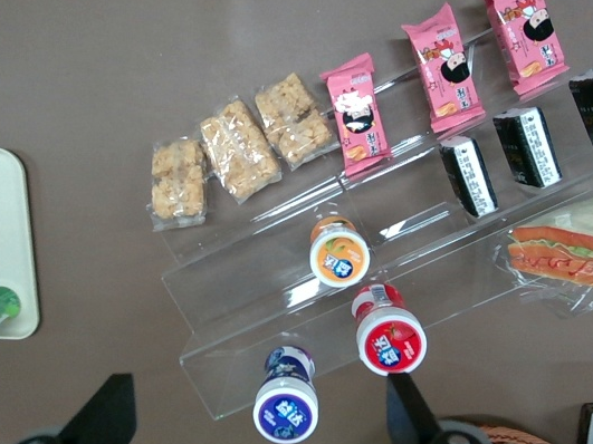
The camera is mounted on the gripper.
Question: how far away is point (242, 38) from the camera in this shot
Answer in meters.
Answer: 0.524m

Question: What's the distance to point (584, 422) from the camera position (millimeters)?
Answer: 602mm

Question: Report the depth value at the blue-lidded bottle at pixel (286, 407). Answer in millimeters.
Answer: 356mm

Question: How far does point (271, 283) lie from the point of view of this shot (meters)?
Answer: 0.579m

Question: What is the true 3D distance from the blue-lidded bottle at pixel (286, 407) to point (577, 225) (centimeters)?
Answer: 28.2cm

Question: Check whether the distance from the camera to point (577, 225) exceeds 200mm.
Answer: Yep

